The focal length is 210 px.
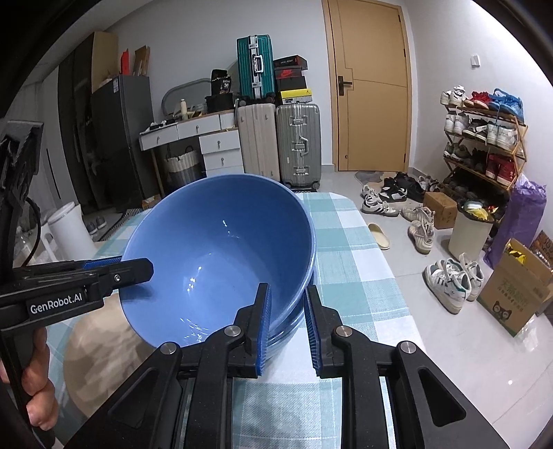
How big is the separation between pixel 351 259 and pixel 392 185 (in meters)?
1.705

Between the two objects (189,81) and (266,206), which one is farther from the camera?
(189,81)

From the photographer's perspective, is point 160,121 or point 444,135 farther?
point 160,121

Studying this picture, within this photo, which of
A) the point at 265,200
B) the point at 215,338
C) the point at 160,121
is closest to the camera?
the point at 215,338

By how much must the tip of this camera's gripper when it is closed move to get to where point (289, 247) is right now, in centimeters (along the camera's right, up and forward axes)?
(0.2, 2.9, 5.9)

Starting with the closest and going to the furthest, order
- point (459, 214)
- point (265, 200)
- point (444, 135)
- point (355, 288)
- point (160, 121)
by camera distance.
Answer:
point (265, 200) → point (355, 288) → point (459, 214) → point (444, 135) → point (160, 121)

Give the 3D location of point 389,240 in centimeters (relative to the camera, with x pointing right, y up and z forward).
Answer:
(63.1, -1.4, 118.7)

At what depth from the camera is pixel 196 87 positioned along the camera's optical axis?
176.1 centimetres

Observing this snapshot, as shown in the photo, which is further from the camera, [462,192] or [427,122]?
[427,122]

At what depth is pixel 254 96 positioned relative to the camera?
5.049ft

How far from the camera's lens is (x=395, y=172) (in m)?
2.364

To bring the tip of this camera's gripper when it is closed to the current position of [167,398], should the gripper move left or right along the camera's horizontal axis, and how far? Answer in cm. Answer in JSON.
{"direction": "left", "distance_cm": 3.7}

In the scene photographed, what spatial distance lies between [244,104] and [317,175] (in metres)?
0.959

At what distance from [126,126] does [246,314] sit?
2.537 meters

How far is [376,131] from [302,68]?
117.7 cm

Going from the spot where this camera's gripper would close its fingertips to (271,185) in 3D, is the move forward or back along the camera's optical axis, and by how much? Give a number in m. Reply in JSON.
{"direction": "forward", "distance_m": 0.069}

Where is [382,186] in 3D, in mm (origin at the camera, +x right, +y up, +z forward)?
(975, 532, 1949)

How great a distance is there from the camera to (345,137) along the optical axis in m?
2.226

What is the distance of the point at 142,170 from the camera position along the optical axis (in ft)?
6.210

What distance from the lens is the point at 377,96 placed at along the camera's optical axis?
1.908m

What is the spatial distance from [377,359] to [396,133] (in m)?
2.837

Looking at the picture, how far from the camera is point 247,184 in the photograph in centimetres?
21.4

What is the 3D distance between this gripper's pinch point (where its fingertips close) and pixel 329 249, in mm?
284

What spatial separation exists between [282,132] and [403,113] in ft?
5.409

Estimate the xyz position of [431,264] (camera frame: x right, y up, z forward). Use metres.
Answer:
(0.761, -0.137, 0.916)

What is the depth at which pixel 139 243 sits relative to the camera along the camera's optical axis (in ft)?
0.599

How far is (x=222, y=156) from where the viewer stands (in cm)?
181.1
